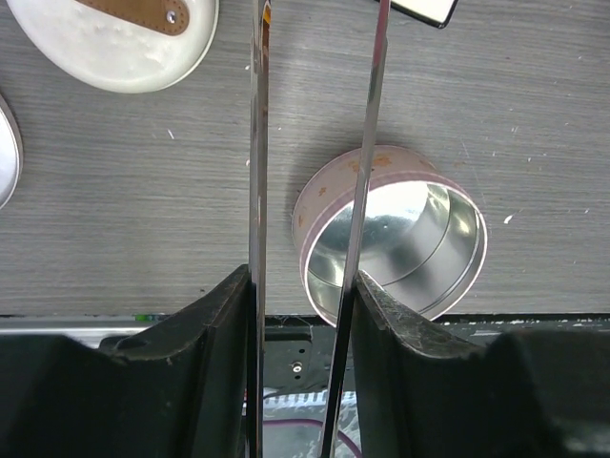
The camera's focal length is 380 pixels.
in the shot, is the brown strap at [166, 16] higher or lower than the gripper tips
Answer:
higher
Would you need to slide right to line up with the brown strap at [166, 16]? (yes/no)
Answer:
no
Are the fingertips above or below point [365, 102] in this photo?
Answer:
below
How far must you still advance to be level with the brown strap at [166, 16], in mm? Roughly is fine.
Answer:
about 133 mm
